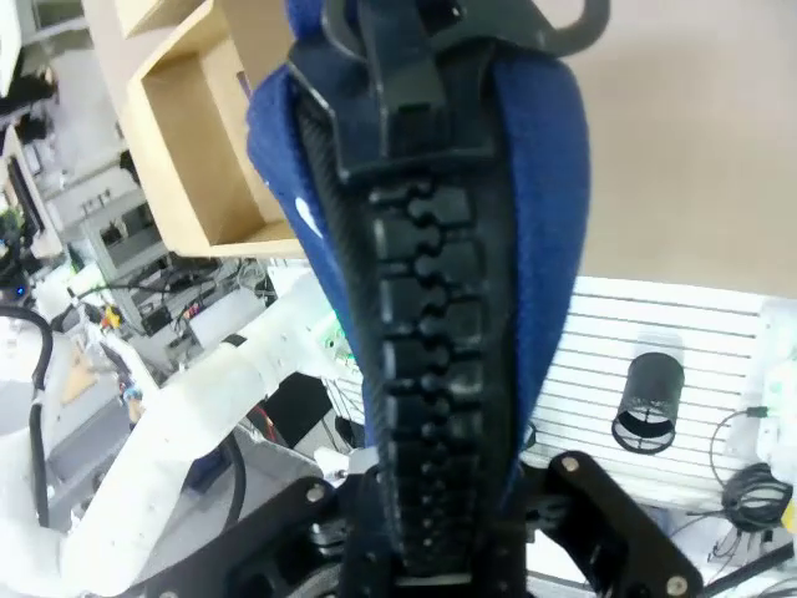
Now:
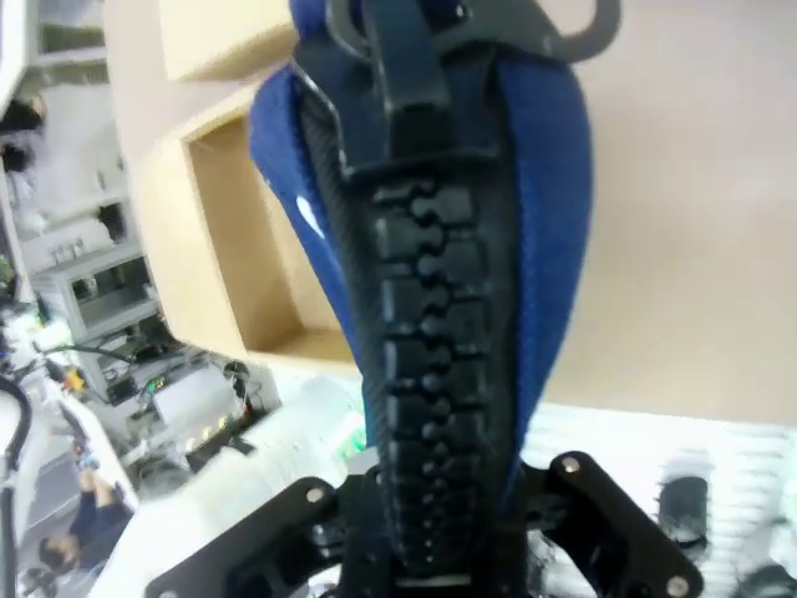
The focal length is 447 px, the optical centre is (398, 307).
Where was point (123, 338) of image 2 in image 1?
[158, 272]
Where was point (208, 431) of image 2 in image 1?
hidden
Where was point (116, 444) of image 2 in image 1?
[156, 372]
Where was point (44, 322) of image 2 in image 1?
[77, 269]
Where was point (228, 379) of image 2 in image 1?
[259, 298]
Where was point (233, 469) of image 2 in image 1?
[224, 359]
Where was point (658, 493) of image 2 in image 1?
[625, 370]
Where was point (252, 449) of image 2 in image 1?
[243, 341]
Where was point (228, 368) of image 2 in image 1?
[258, 287]
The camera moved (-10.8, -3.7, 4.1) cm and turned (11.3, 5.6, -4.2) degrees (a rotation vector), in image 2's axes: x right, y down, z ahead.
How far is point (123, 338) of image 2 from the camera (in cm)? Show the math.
In image 1: (158, 272)
Lens distortion: too large to triangulate
Depth ≈ 205.4 cm
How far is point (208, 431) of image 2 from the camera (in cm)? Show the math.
In image 1: hidden, so can't triangulate
Depth ≈ 224.3 cm
